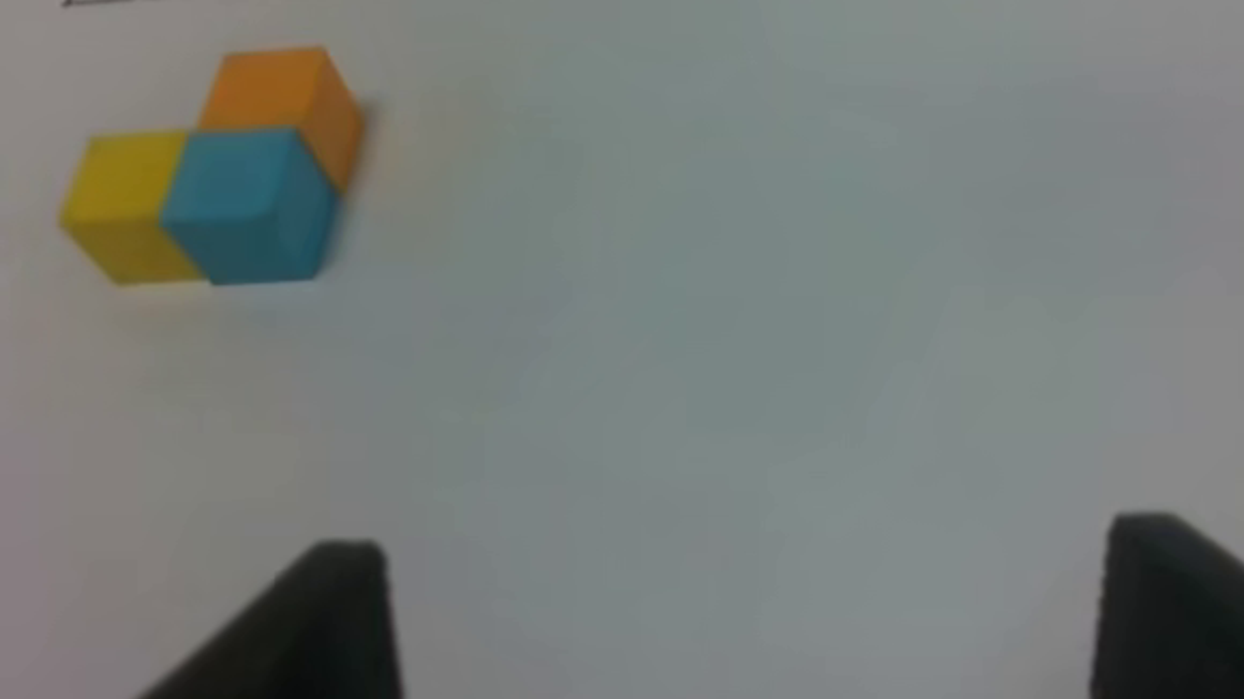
(1) is the sky-blue cube @ x=249, y=206 narrow enough for a gripper opening of 8.1 centimetres?
Solution: yes
(2) Down or up in the picture: which way must the sky-blue cube @ x=249, y=206 go to end up at the orange cube @ x=264, y=88?
Solution: up
(3) How should the yellow block @ x=125, y=174 be displaced, using the camera's left/right, up/down and forward/back directions, so that it sits where the orange cube @ x=264, y=88 is?
Solution: right 4.2 centimetres; up 3.2 centimetres; forward 1.8 centimetres
